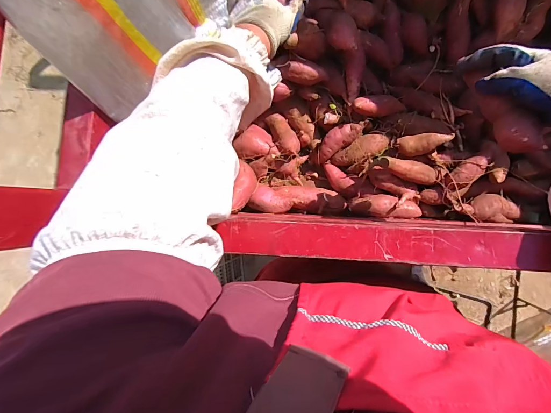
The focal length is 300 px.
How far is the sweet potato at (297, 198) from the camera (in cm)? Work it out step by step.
Edges: (249, 198), (345, 202)
True size ≈ 19.7 cm
Apparent size = √((345 − 249)² + (202 − 198)²) = 96 px
Depth = focal length × true size ÷ apparent size = 300 × 19.7 ÷ 96 = 61.6 cm
